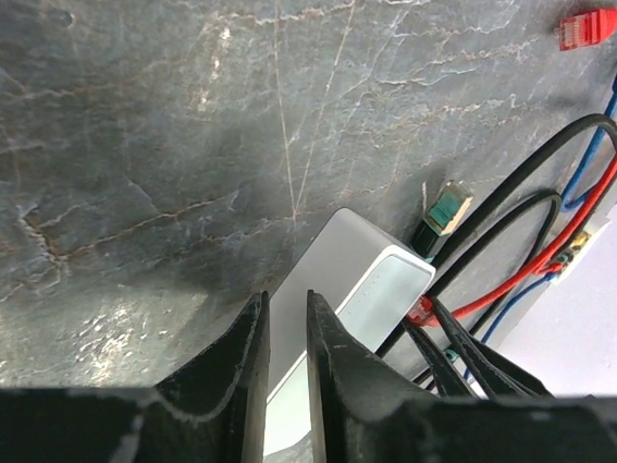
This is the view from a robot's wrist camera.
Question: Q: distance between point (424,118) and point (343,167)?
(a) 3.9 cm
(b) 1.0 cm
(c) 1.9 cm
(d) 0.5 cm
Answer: (a) 3.9 cm

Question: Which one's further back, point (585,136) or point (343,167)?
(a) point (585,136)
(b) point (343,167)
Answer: (a) point (585,136)

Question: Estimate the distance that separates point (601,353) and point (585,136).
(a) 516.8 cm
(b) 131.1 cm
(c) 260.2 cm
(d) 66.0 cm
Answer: (d) 66.0 cm

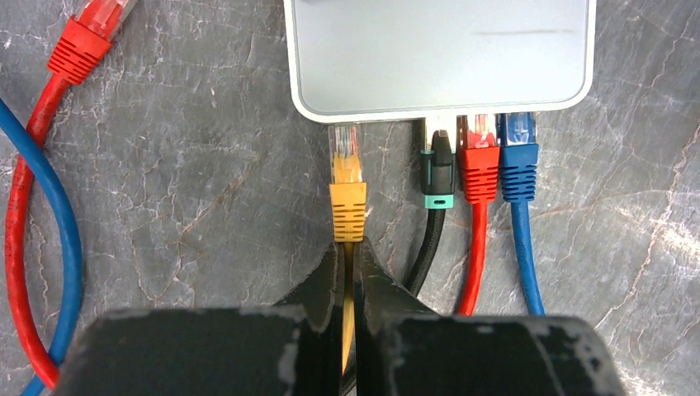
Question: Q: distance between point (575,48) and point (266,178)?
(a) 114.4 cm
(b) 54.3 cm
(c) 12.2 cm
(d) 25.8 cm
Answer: (c) 12.2 cm

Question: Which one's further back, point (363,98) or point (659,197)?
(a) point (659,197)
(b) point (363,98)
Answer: (a) point (659,197)

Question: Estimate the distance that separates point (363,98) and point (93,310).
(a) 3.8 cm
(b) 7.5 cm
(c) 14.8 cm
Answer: (c) 14.8 cm

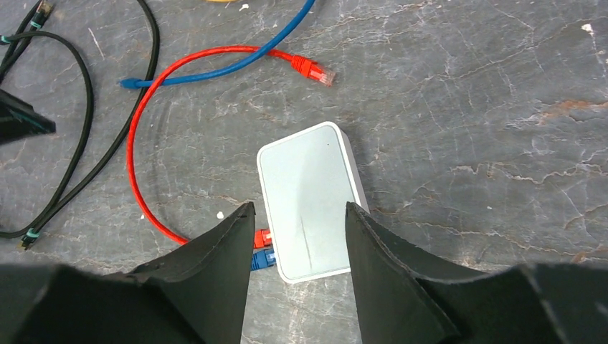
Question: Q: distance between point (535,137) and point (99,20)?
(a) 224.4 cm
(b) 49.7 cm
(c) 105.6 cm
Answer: (b) 49.7 cm

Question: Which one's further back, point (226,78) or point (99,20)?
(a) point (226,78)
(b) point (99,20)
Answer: (b) point (99,20)

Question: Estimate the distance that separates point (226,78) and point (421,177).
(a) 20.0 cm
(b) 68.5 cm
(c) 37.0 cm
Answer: (a) 20.0 cm

